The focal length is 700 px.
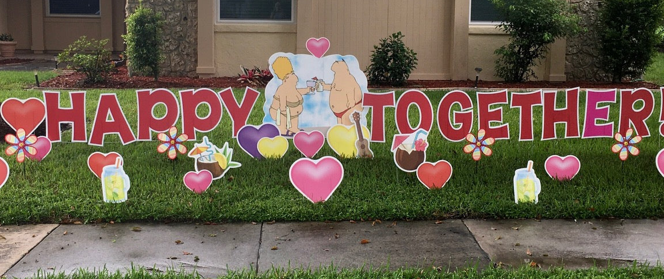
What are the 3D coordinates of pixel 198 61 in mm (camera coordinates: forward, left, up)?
(12768, 2448, 1429)

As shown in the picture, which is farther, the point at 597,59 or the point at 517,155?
the point at 597,59

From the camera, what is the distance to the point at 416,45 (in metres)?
12.8

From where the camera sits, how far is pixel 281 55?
6.45m

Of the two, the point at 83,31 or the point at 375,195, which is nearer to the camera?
the point at 375,195

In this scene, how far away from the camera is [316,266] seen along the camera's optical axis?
428 cm

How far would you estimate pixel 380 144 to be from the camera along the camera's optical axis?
7.45 meters

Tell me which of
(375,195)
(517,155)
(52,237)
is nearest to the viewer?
(52,237)

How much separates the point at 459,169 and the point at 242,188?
2027mm

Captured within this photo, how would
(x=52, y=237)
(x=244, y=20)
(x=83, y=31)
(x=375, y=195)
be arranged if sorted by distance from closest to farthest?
1. (x=52, y=237)
2. (x=375, y=195)
3. (x=244, y=20)
4. (x=83, y=31)

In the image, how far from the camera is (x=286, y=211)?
5.30m

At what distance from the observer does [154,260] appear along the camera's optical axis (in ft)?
14.3

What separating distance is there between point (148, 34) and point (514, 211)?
8081mm

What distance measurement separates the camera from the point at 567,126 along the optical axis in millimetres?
6336

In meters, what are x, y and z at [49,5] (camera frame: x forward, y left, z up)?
(18.40, 7.47, 3.54)

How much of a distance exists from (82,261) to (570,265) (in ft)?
9.91

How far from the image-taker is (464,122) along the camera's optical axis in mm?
6390

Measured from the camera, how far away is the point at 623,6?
473 inches

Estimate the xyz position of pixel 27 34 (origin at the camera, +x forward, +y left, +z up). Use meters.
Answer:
(18.46, 8.05, 2.77)

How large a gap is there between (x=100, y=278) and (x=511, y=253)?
2530 millimetres

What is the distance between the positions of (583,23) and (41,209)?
10.5m

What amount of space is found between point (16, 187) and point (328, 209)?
8.54 ft

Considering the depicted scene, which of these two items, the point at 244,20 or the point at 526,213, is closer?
the point at 526,213
